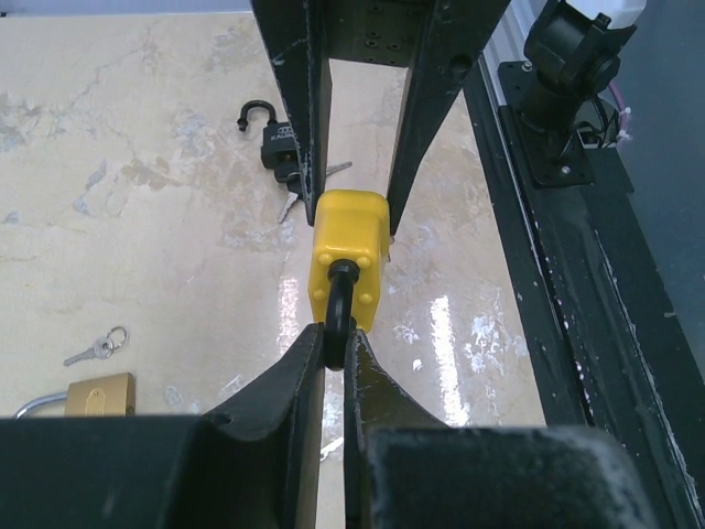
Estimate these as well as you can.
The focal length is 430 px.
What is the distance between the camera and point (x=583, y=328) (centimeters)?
41.1 cm
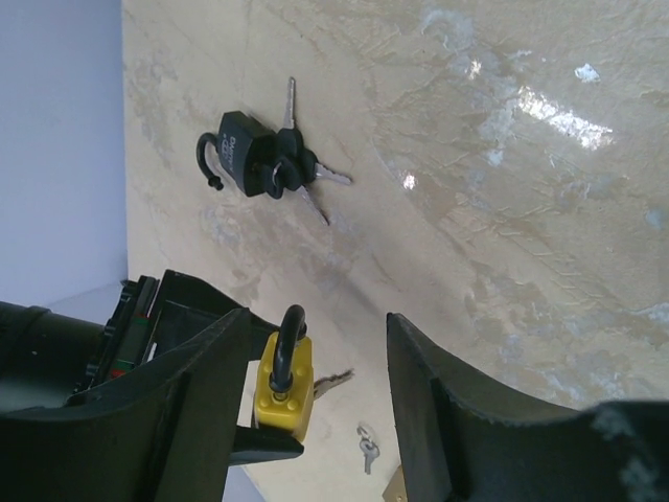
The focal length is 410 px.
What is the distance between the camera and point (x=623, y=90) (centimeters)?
17.0 cm
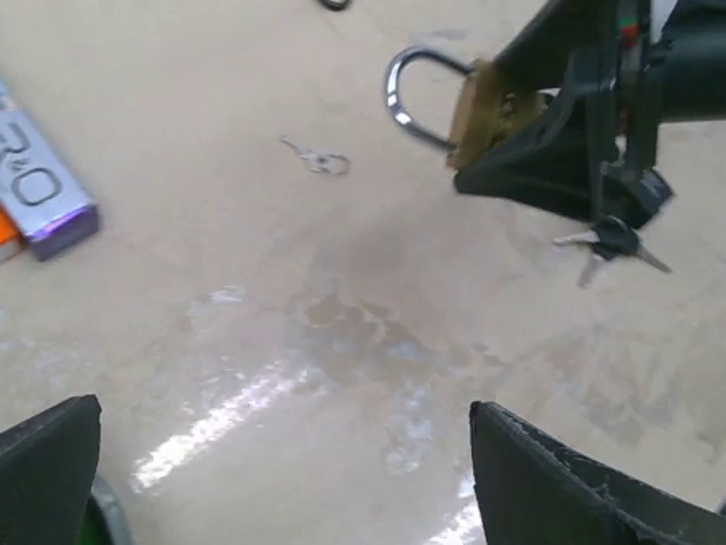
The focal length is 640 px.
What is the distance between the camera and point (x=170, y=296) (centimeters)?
42.4 cm
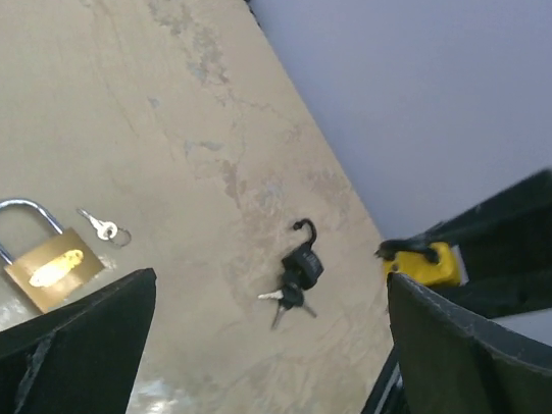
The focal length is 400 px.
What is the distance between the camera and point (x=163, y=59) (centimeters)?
56.3 cm
